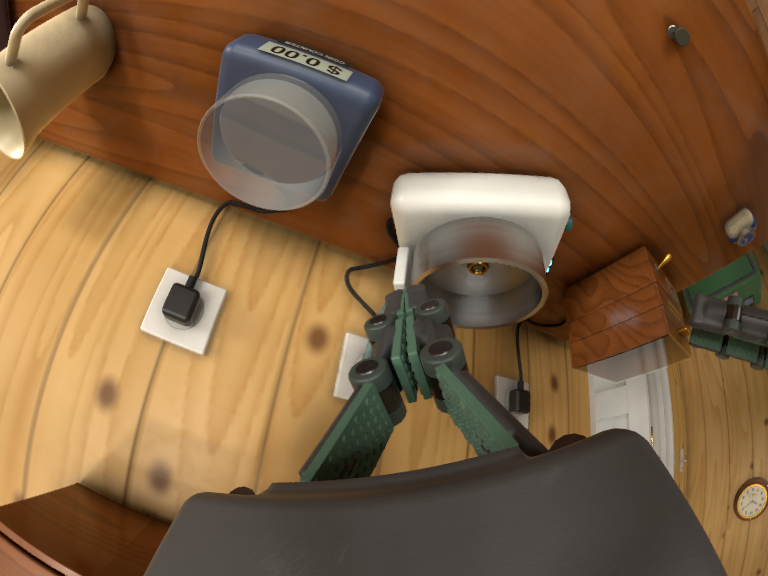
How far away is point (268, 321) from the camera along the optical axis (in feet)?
1.15

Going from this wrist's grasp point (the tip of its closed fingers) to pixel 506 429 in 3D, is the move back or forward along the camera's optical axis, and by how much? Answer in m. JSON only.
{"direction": "back", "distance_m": 0.105}

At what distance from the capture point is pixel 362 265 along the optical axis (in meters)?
0.42

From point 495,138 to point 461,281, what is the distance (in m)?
0.16

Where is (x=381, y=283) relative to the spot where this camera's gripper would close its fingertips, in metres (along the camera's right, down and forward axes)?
(-0.019, -0.023, 0.279)

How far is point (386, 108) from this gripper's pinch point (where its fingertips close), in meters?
0.18

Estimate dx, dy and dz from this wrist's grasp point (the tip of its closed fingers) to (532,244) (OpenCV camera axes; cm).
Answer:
(11.8, -5.6, 8.4)

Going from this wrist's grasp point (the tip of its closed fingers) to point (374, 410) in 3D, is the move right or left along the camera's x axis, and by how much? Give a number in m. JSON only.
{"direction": "left", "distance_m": 0.018}

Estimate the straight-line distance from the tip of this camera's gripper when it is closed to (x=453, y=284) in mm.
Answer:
191

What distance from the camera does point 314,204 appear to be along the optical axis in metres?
0.35

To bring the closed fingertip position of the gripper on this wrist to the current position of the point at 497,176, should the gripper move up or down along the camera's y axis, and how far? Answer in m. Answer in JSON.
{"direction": "up", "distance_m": 0.118}

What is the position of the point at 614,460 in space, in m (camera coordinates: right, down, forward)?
(0.032, 0.024, 0.030)

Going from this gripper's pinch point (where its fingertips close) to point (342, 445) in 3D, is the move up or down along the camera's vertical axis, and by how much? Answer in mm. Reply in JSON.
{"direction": "down", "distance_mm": 29}

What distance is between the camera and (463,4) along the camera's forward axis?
14.5 centimetres

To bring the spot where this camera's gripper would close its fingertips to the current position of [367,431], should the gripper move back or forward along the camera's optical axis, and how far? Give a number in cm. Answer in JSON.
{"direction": "back", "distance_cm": 7.5}

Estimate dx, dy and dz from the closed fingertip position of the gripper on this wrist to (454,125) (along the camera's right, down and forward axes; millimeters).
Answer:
(46, -158, 69)

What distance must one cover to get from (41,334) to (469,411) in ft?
1.46

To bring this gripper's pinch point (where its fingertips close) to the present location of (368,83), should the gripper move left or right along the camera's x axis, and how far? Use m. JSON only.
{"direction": "left", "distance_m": 0.026}

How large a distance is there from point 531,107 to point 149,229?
17.63 inches

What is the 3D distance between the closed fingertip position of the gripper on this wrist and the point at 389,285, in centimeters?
28.4
